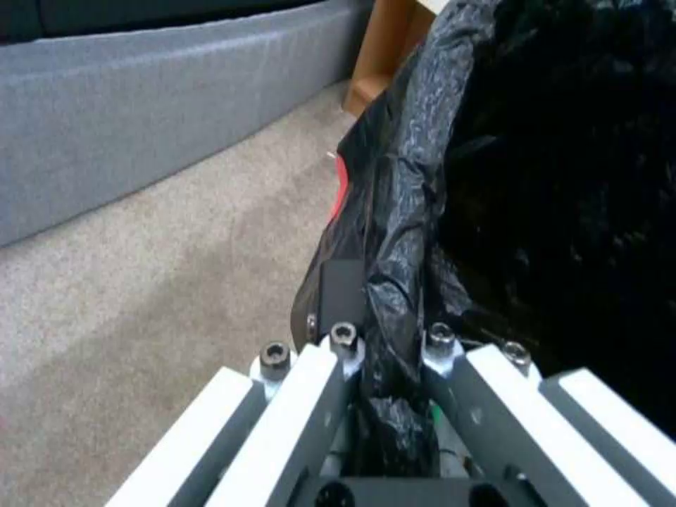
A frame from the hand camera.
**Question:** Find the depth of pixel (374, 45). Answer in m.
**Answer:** 0.922 m from the camera.

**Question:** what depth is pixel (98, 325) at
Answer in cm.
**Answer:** Roughly 42.1 cm.

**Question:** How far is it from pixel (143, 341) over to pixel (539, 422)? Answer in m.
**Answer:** Roughly 0.466 m.

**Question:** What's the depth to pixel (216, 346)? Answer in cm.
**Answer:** Close to 46.7 cm.

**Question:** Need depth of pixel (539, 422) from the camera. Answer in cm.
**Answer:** Roughly 6.8 cm from the viewpoint.

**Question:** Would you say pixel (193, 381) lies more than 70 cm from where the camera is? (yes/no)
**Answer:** No

